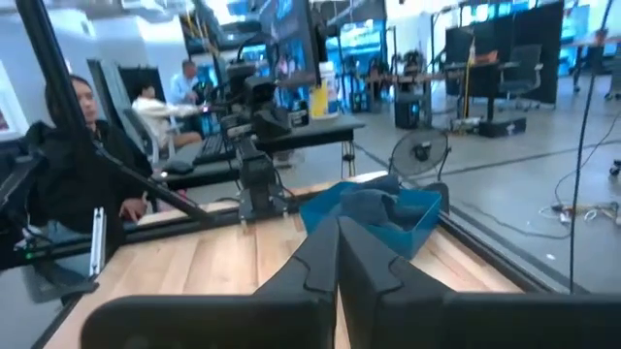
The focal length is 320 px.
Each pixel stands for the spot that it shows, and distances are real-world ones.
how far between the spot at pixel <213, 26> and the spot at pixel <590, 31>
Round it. 5.68 meters
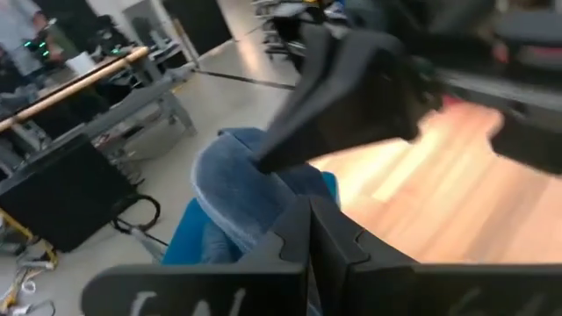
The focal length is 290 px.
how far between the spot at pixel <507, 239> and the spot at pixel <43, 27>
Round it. 3.48 meters
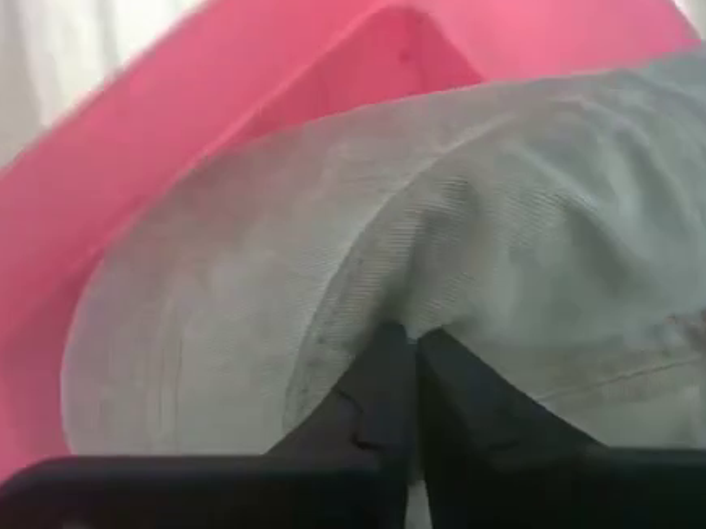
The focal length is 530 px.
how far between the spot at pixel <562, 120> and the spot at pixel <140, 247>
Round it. 0.11 meters
